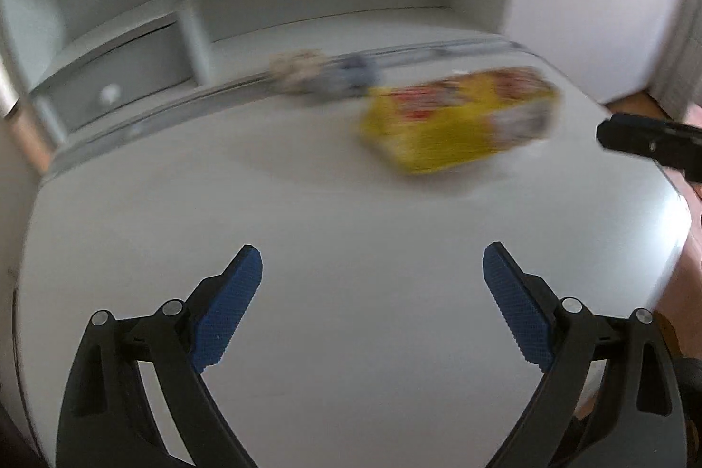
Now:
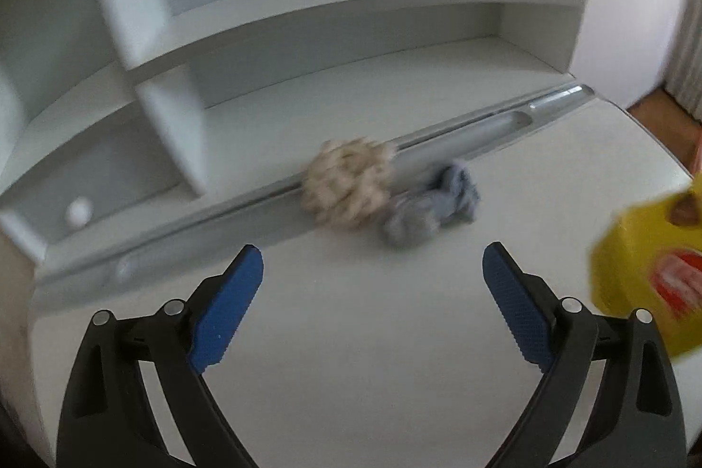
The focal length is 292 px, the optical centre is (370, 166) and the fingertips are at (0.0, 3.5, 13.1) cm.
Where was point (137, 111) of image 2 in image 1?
[174, 19]
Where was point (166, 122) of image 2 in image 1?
[190, 31]
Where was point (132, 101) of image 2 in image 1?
[172, 12]
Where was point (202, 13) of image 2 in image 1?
out of view
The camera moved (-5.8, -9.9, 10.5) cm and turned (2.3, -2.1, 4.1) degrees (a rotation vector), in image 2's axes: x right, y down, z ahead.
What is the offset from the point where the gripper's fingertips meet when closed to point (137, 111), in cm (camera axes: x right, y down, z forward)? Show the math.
Same point in image 1: (174, 19)
Lens distortion: too large to triangulate
Depth ≈ 14.7 cm
Right of the camera ≈ -15.5 cm
Down from the camera ≈ -3.6 cm
From the fingertips = (right, down, depth) − fingertips = (-15.5, -3.6, 14.7) − (0.0, 3.5, 13.1) = (-15.5, -7.1, 1.6) cm
If I closed now, would that point be between the fingertips? no
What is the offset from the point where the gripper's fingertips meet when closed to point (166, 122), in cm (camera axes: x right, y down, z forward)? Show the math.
Same point in image 1: (190, 31)
Lens distortion: too large to triangulate
Depth ≈ 17.1 cm
Right of the camera ≈ -14.7 cm
Down from the camera ≈ -3.1 cm
From the fingertips = (right, down, depth) − fingertips = (-14.7, -3.1, 17.1) − (0.0, 3.5, 13.1) = (-14.7, -6.6, 4.0) cm
If I closed now, would that point be between the fingertips? no
